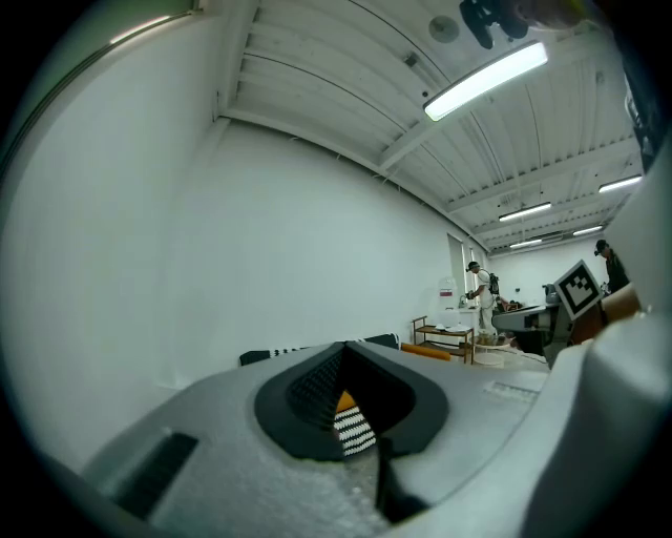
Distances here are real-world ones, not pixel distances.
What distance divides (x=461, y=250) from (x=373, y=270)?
3.456 metres

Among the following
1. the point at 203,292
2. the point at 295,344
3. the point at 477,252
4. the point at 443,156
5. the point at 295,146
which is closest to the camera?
the point at 203,292

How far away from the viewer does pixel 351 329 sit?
1454 millimetres

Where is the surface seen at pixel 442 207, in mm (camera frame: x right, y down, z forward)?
(1918, -1089, 2580)

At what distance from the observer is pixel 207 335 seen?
869 mm

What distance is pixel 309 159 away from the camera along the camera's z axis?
4.940 ft

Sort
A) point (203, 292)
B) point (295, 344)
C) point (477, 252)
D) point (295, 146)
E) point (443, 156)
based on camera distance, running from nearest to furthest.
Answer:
point (203, 292), point (295, 344), point (295, 146), point (443, 156), point (477, 252)

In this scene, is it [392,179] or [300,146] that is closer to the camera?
[300,146]

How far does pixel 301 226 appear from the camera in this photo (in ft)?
4.475

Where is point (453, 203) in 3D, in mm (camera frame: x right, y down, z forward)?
(2166, -1196, 2559)

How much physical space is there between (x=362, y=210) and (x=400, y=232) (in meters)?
0.654

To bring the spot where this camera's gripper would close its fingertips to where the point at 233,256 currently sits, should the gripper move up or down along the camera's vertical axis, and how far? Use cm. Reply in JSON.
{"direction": "up", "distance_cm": 11.8}

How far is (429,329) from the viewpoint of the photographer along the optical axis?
65.86 inches

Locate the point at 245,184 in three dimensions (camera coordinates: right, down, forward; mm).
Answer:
(-808, -692, 1148)

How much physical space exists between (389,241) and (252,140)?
6.142ft

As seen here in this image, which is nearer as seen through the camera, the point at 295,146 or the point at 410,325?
the point at 295,146

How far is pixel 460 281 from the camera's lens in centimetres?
326.2

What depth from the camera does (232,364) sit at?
3.002 feet

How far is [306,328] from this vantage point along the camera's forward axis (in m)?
1.245

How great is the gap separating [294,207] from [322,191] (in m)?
0.372

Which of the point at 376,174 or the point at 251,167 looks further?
the point at 376,174

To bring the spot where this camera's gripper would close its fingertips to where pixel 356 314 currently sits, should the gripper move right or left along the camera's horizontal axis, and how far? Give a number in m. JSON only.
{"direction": "right", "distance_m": 0.151}

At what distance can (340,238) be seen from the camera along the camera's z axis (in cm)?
155.1

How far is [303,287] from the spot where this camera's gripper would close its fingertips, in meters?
1.232

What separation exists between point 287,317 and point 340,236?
89.5cm

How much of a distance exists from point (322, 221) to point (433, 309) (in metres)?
2.079

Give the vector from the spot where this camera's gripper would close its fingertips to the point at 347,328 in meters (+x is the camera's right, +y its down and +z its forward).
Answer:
(0.057, 0.538, 1.322)
